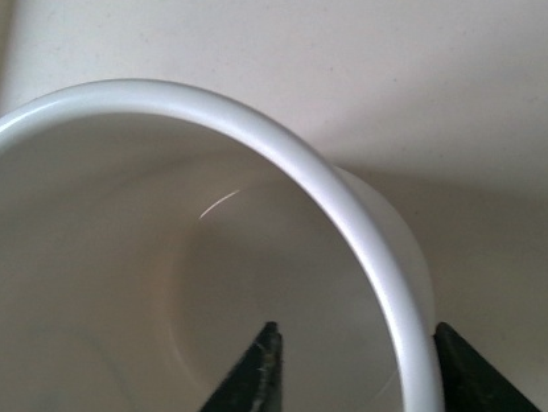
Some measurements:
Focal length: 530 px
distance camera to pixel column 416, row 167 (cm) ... 14.7
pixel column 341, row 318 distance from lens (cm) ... 15.1
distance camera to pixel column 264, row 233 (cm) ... 16.0
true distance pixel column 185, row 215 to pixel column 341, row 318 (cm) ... 5.5
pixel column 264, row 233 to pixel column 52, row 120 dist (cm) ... 8.8
